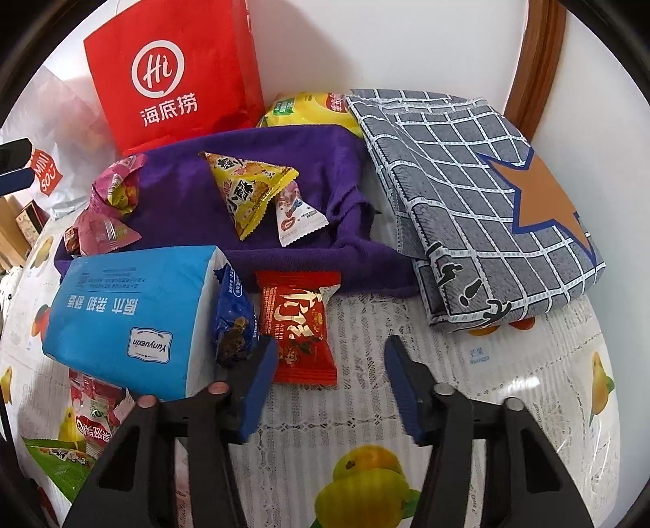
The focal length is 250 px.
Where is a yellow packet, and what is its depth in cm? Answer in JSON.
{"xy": [247, 184], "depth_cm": 18.2}
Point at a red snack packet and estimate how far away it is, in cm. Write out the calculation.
Pixel: (294, 299)
Edges: (297, 383), (298, 272)
Apparent size = √((298 − 297)² + (383 − 272)²) = 111 px
Physical size ≈ 6.8 cm
Depth = focal length × physical size / apparent size = 250 × 6.8 / 111 = 15.3 cm
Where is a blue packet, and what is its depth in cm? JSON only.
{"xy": [233, 327], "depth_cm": 11.4}
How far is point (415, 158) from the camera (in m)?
0.202
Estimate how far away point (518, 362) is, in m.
0.142
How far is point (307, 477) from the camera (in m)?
0.108
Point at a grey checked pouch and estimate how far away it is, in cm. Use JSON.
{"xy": [457, 171], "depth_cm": 22.8}
